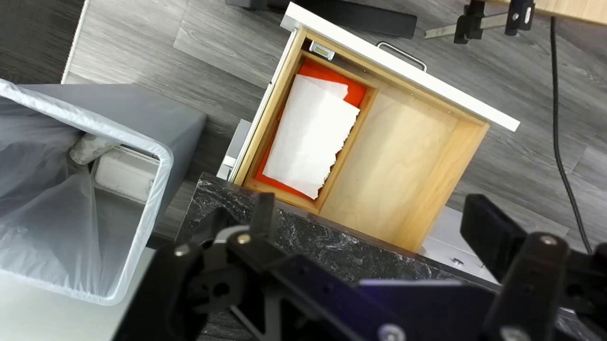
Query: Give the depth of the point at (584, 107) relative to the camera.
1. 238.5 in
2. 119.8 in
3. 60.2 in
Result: 3. 60.2 in
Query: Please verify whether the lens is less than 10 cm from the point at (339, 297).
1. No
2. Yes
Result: 2. Yes
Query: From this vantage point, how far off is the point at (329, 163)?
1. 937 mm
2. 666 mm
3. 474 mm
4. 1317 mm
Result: 2. 666 mm
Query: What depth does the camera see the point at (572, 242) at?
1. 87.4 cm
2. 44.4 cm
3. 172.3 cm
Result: 3. 172.3 cm
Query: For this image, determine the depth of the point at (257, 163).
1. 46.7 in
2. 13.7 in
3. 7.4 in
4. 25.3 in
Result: 4. 25.3 in
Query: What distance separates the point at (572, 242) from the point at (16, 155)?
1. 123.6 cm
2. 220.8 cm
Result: 2. 220.8 cm
